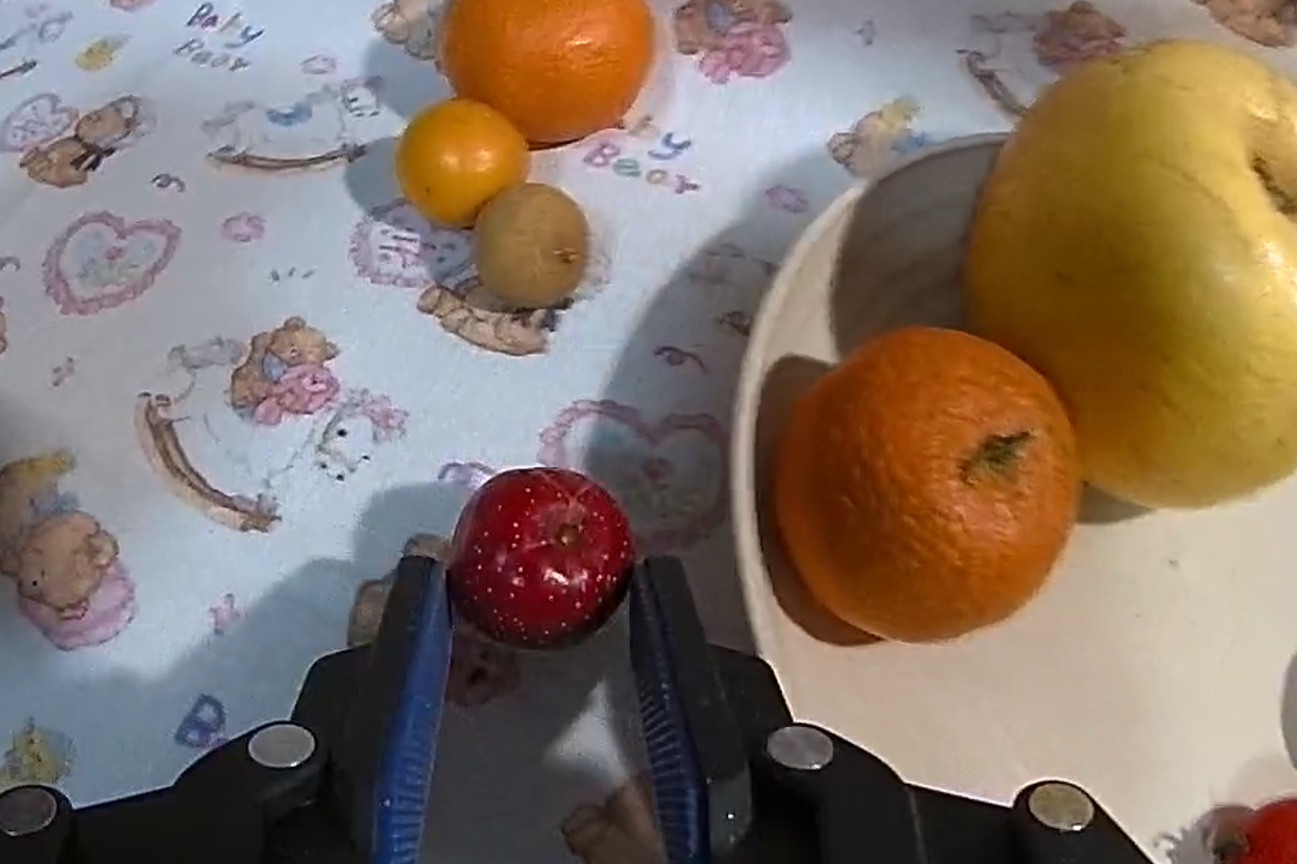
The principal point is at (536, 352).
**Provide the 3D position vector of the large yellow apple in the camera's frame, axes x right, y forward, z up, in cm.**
(9.4, 10.1, 1.8)

